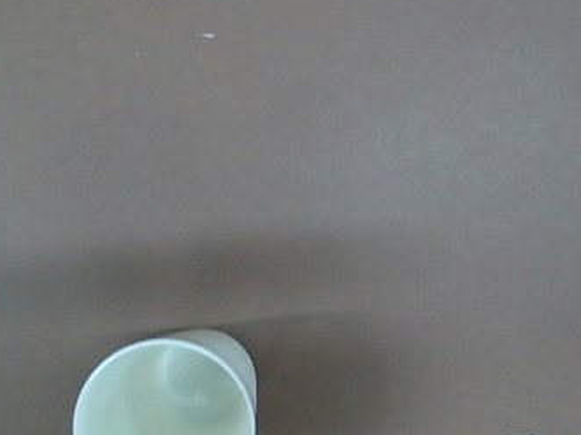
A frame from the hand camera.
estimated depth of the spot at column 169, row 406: 370 mm
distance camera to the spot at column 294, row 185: 363 mm
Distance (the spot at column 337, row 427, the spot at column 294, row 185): 131 mm
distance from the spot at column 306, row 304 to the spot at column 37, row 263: 146 mm
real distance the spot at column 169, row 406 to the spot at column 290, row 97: 177 mm
